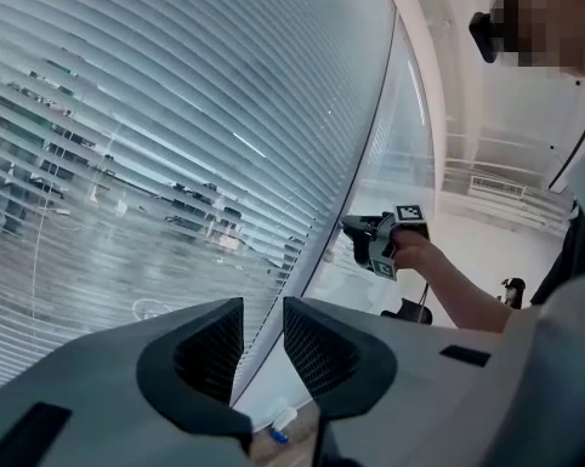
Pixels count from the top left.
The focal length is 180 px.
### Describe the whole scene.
The view is tilted and looks out past a gripper's dark, textured jaws in a bright indoor space. A glass partition with pale slatted blinds fills much of the left side, with a cluttered room visible through it. On the right, a person holds out a handheld device with black-and-white square markers on it.

### Tell me which of the blinds near (142, 109) and the spot at pixel (176, 262) is more distant from the lens.
the spot at pixel (176, 262)

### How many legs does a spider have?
A spider has eight legs.

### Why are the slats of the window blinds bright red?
They aren't red; they're pale grey-white.

### Let me know the depth of the spot at pixel (194, 195).
~235 mm

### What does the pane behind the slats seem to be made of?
It seems to be made of clear glass.

